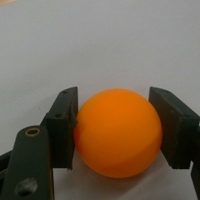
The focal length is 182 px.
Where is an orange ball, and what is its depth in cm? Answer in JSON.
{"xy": [117, 133], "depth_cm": 6.8}
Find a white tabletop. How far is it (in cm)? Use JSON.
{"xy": [167, 50], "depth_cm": 13.9}
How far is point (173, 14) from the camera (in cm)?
15.9
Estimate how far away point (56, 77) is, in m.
0.13
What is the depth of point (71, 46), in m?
0.14
